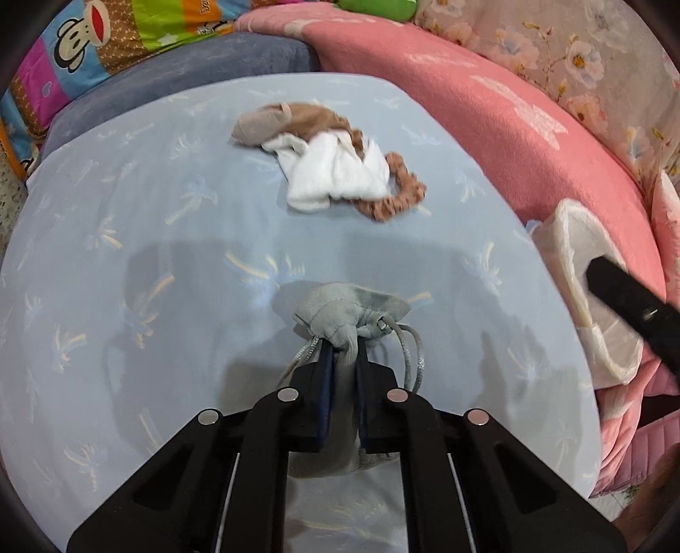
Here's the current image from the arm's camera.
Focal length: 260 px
what depth is the pale blue table cover near (x=128, y=256) at
A rough figure will do. Don't use digits. one hundred forty-five millimetres
Checking: how far is the tan stocking from my camera right now? A rough figure will do. Don't use digits. one hundred eighty-three millimetres
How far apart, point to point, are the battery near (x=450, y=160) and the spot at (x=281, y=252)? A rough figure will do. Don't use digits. not in frame
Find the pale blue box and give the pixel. not in view
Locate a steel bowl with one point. steel bowl not found
Where in the image can you see a grey drawstring pouch? (x=347, y=314)
How far into the scene is the white sock, counting from the camera? A rough figure will do. Don't use digits. one hundred sixty-eight millimetres
